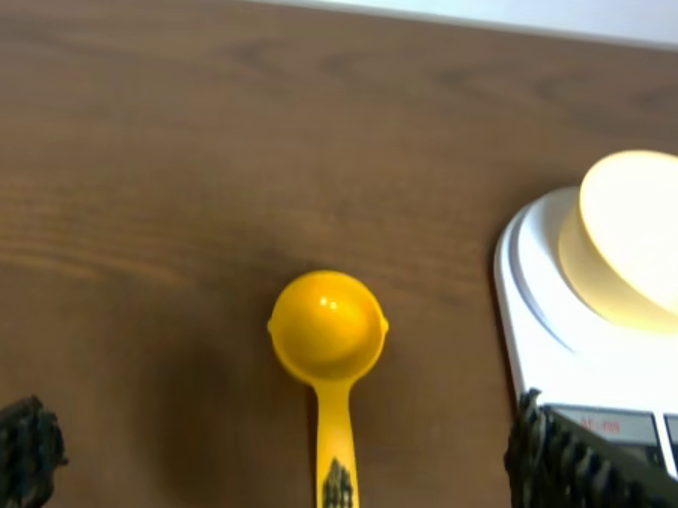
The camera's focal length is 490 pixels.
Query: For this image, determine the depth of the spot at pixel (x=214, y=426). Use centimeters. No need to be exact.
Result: That's 26 cm.
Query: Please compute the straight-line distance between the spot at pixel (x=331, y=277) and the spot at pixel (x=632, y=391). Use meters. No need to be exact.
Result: My estimate is 0.19 m.
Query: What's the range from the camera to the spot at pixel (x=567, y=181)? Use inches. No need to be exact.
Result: The depth is 17 in.
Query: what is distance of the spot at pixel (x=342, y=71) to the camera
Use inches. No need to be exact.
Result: It's 18 in away.
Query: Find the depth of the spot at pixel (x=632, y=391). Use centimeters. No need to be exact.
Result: About 30 cm from the camera.
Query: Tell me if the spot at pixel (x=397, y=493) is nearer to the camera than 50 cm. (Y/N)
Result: Y.
